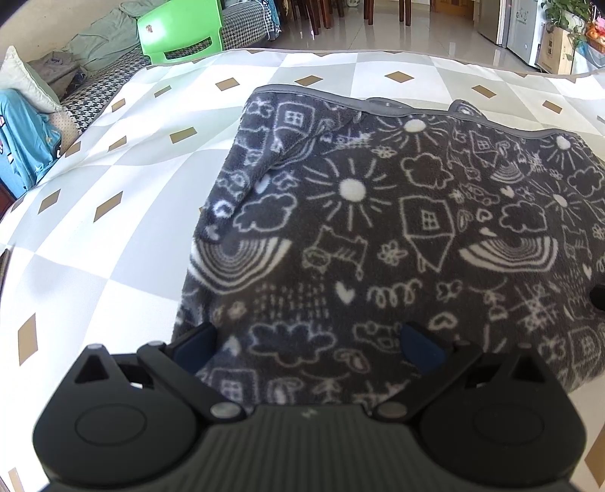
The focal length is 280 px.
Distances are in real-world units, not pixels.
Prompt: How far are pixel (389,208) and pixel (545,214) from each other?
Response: It's about 5.5 inches.

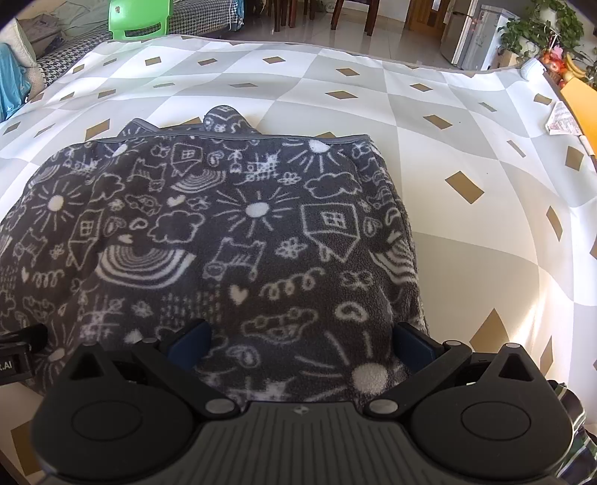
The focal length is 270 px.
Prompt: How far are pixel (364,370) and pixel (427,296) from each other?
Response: It's about 3.6 inches.

